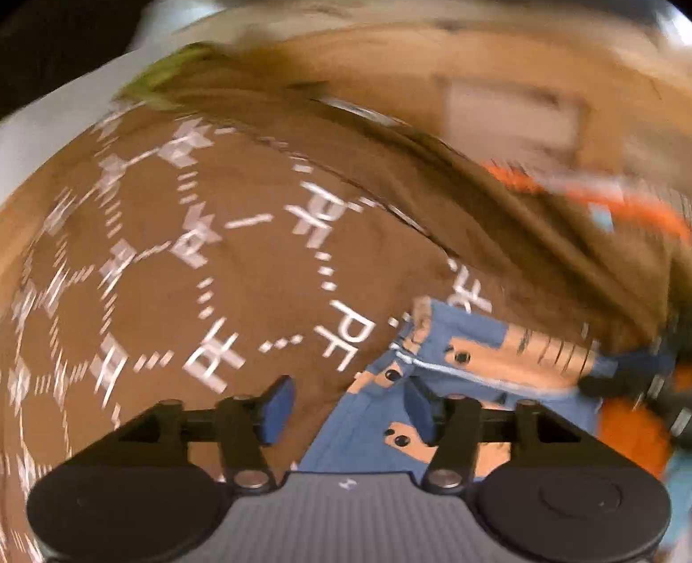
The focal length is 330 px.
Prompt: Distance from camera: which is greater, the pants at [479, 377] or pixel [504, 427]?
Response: The pants at [479, 377] is more distant.

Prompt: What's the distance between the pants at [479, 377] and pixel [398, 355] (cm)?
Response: Roughly 4.5 centimeters.

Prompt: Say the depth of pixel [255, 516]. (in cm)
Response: I'd say 4.6 centimeters.

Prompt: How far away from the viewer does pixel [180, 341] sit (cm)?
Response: The camera is 16.8 centimeters from pixel [180, 341].

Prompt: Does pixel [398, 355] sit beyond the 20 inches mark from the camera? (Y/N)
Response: N

